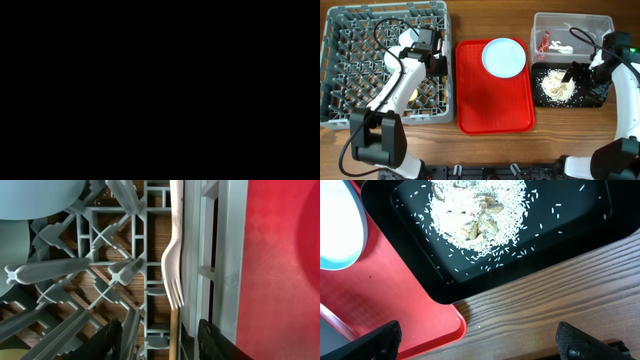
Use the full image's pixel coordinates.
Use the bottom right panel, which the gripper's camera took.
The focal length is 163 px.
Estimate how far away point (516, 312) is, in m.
0.279
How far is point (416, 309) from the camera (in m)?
0.313
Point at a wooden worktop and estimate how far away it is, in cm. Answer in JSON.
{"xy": [545, 305], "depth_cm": 26.4}
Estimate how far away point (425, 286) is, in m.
0.239
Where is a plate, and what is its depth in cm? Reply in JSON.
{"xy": [337, 225], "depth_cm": 25.8}
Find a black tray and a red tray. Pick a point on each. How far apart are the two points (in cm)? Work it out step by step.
Black tray: at (570, 225), depth ≈ 20.4 cm
Red tray: at (395, 310), depth ≈ 32.4 cm
Gap in the image plane ≈ 31.5 cm
Depth gap = 32.4 − 20.4 = 12.0 cm
Total distance = √(gap in the image plane² + depth gap²) = √(31.5² + 12.0²) = 33.7 cm
